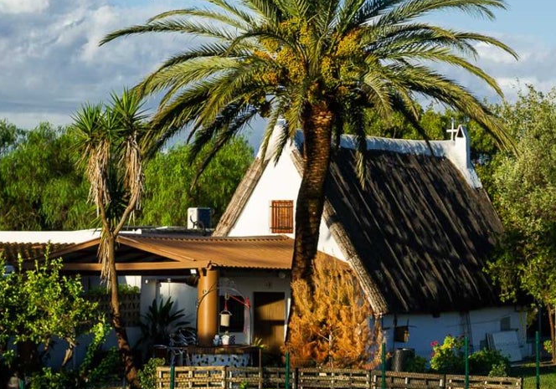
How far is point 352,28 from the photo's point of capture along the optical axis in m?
24.6

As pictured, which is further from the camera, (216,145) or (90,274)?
(90,274)

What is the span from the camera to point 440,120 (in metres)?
65.3

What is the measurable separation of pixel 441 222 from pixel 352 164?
3584mm

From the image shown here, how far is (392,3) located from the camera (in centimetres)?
2450

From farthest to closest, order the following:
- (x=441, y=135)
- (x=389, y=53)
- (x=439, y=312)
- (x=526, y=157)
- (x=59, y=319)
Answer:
(x=441, y=135)
(x=526, y=157)
(x=439, y=312)
(x=389, y=53)
(x=59, y=319)

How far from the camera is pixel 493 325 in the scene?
34.7 metres

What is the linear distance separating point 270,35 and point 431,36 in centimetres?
342

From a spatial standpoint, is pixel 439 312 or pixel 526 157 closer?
pixel 439 312

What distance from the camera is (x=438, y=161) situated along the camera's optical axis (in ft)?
128

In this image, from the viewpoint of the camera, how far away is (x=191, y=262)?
26.4 m

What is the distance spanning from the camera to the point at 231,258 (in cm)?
2742

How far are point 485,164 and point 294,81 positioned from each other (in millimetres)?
42193

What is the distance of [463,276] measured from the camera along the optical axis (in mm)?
33561

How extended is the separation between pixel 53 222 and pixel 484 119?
4317 centimetres

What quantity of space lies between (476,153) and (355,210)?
35626 mm

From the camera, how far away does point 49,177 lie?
6517cm

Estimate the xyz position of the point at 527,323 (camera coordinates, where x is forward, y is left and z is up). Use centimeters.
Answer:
(3625, -786, -408)

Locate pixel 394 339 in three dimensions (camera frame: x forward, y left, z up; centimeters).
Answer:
(2995, -302, -375)

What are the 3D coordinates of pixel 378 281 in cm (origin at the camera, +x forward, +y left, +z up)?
(2983, -260, -225)

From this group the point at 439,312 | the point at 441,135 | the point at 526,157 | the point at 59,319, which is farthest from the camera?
the point at 441,135

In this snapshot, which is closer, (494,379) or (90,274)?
(494,379)

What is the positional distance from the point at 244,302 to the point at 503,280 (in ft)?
24.4
